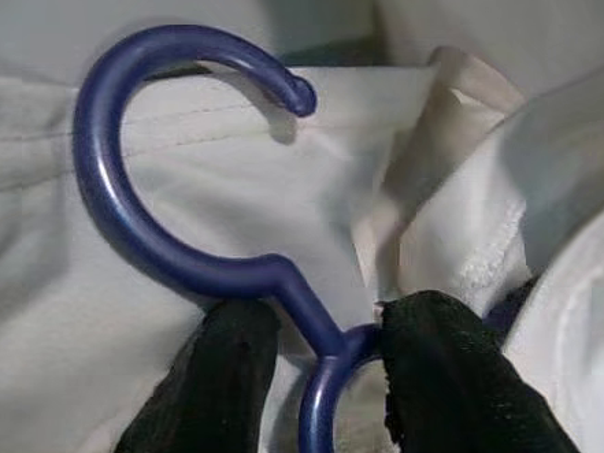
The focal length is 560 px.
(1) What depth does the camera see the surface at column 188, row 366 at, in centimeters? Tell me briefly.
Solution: The surface at column 188, row 366 lies at roughly 7.4 centimeters from the camera.
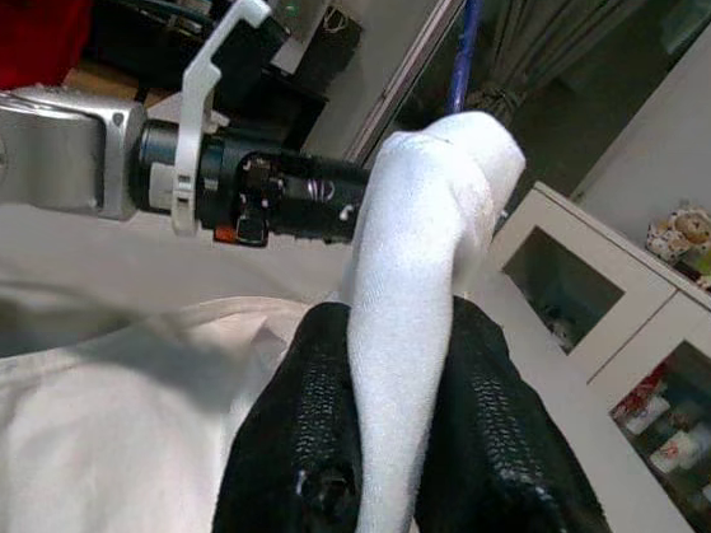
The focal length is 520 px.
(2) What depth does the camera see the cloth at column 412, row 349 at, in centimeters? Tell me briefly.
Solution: The cloth at column 412, row 349 lies at roughly 6.6 centimeters from the camera.
